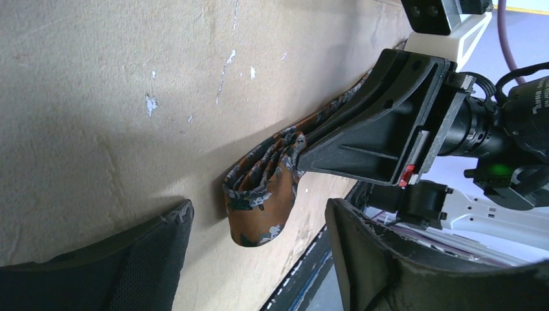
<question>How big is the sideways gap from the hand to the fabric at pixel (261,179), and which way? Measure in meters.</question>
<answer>0.003m left</answer>
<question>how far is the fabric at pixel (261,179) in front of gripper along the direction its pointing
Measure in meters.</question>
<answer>About 0.026m</answer>
